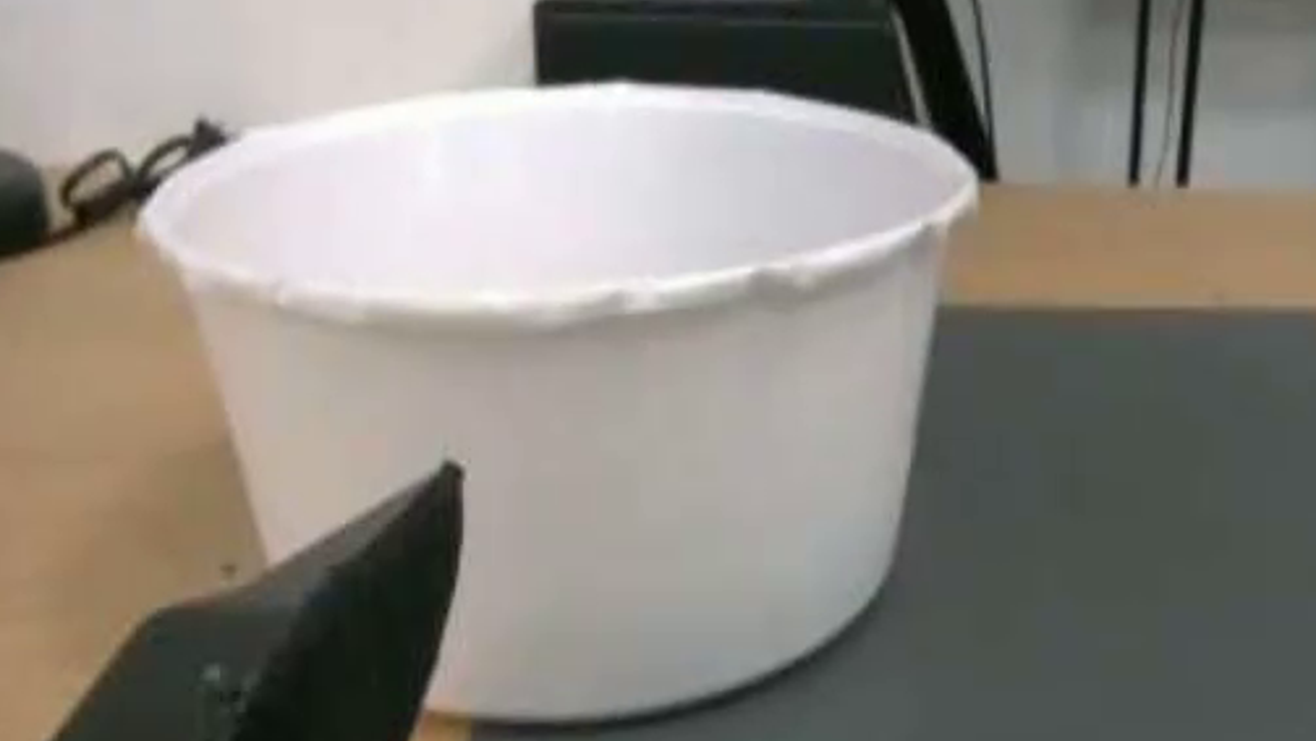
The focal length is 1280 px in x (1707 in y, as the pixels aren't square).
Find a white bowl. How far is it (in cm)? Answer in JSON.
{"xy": [642, 305], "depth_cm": 27.0}
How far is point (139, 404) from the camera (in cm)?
49.6
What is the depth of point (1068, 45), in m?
3.057
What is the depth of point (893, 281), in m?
0.315
